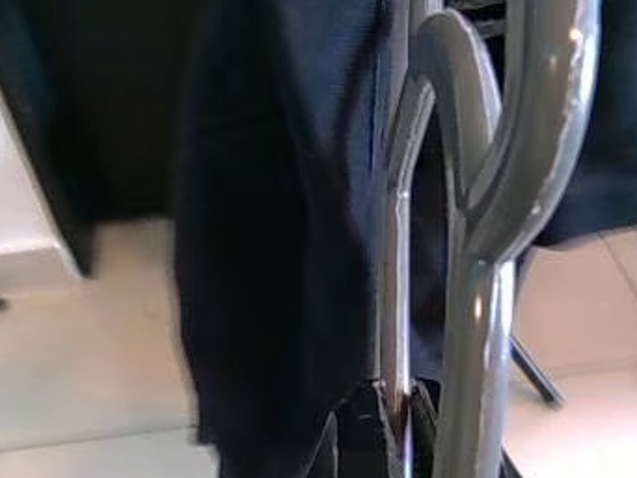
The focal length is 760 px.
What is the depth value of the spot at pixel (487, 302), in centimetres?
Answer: approx. 5.8 cm
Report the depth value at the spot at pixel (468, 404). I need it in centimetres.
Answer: approx. 6.1 cm
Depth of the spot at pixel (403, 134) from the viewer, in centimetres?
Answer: approx. 11.0 cm
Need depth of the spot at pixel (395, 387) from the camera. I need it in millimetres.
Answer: approx. 97 mm
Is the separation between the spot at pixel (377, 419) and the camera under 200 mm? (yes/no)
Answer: yes
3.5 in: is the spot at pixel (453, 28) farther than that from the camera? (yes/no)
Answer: no
